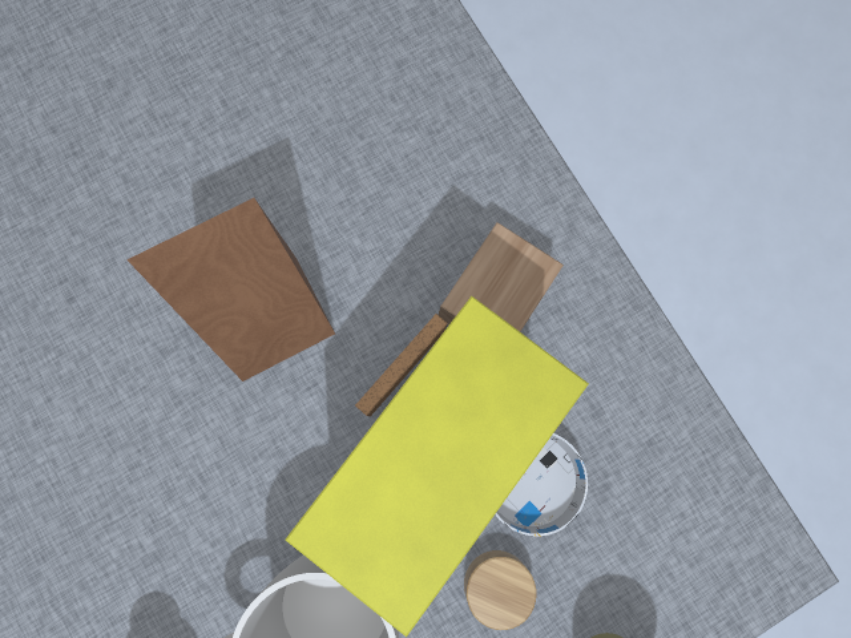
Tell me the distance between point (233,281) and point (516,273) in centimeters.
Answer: approximately 18 cm
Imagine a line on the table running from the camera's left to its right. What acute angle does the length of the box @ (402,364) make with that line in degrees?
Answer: approximately 49 degrees
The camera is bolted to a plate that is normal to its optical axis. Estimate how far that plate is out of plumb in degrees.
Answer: approximately 81 degrees
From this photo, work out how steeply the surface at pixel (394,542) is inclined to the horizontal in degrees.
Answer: approximately 0 degrees
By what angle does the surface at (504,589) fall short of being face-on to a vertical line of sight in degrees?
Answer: approximately 0 degrees
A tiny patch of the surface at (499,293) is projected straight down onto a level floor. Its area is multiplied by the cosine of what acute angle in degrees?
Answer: approximately 0 degrees
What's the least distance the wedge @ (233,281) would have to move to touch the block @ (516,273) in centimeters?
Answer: approximately 7 cm
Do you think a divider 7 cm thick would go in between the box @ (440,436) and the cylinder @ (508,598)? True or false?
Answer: false
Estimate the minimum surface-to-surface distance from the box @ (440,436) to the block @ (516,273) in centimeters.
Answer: approximately 1 cm
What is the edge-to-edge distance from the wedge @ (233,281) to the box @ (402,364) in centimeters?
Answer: approximately 5 cm
